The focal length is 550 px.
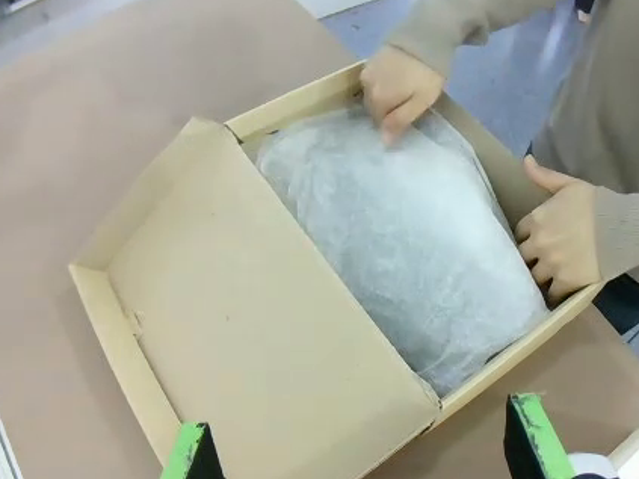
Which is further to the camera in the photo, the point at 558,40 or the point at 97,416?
the point at 558,40

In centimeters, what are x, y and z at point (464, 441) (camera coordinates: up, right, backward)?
(-17.3, 12.2, -43.7)

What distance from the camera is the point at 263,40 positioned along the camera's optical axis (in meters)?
0.74

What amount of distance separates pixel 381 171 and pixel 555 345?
24.0cm

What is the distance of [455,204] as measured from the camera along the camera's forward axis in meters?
0.44

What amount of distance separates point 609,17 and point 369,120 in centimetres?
25.5

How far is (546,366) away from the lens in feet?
1.59

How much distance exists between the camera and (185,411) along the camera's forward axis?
481 mm

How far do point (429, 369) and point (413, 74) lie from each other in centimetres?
25.0

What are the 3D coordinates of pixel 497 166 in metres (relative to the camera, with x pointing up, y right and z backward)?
(0.069, 0.169, -0.502)

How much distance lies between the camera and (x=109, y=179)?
657mm

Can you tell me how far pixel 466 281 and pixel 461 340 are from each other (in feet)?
0.15

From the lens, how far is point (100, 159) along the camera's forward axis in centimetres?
67.9

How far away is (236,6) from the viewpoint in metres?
0.79

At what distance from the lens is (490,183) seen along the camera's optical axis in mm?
511

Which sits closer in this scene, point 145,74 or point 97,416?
point 97,416

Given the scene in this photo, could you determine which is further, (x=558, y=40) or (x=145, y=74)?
(x=558, y=40)

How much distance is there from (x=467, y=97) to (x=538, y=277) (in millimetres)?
1455

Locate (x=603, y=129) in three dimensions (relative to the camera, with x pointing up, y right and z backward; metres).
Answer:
(0.113, 0.287, -0.502)

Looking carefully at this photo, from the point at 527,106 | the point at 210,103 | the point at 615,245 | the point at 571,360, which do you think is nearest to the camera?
the point at 615,245

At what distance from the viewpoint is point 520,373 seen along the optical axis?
18.90 inches

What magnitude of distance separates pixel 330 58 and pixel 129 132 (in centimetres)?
28.3

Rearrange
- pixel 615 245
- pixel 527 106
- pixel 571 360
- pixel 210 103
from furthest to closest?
pixel 527 106 > pixel 210 103 > pixel 571 360 > pixel 615 245
